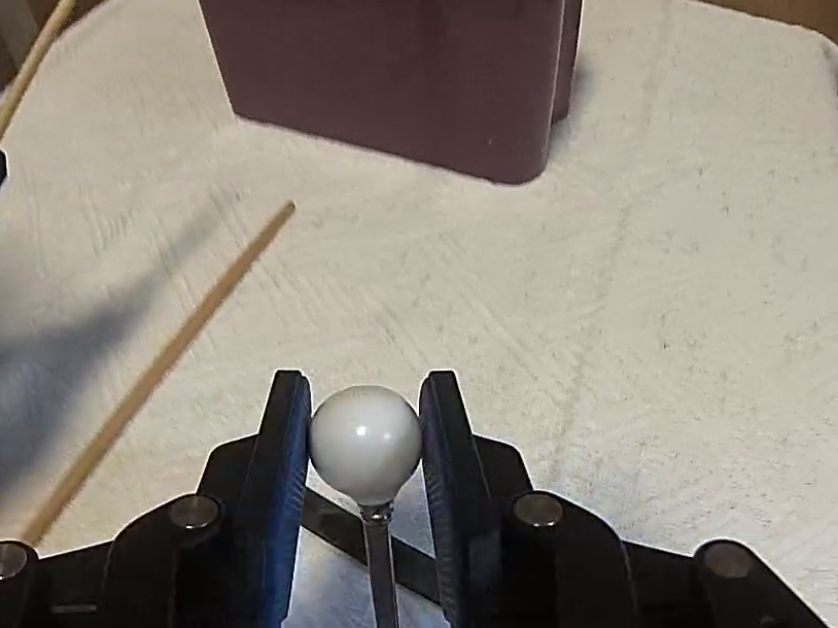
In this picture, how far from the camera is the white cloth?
8.9 in.
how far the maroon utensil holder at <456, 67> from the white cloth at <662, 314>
Best guess: 5.1 in.
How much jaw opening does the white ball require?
My estimate is 0.8 in.
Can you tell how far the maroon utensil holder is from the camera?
10.0 in or so.
